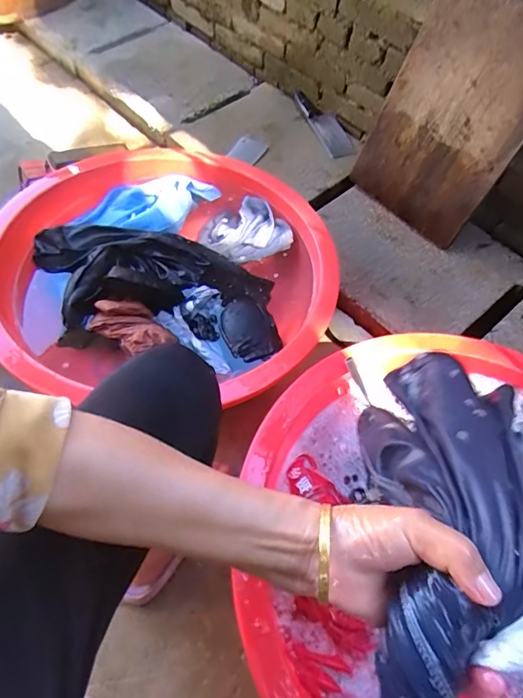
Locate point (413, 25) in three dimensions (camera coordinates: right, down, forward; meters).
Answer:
(0.348, -0.741, 1.064)

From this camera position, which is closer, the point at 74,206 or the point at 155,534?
the point at 155,534

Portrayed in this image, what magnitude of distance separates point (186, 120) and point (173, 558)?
4.160 feet

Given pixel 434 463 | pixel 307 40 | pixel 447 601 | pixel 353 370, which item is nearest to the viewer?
pixel 447 601

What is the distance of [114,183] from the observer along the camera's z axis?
108.7 centimetres

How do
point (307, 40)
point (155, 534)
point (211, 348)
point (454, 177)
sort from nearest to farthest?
1. point (155, 534)
2. point (211, 348)
3. point (454, 177)
4. point (307, 40)

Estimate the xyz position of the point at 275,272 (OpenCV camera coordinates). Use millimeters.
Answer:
(30, -164, 989)

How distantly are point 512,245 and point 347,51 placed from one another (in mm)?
665

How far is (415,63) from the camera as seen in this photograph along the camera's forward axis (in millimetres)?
1017

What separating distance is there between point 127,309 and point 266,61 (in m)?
1.05

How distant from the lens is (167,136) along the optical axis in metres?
1.35

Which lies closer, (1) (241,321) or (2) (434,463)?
(2) (434,463)

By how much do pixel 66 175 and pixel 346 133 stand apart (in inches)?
30.18

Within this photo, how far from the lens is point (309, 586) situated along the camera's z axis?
0.930 feet

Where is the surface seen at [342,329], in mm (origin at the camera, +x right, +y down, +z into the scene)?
(180, -44, 1028)

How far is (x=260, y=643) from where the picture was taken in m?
0.54

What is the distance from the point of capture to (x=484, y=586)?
24.6cm

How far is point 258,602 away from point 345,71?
129.6 centimetres

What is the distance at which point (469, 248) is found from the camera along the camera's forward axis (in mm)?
1109

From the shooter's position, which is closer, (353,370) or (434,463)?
(434,463)

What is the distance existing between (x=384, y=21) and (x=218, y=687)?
139.2cm

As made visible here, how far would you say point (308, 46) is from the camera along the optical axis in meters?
1.30

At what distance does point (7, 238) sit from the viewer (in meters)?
0.94
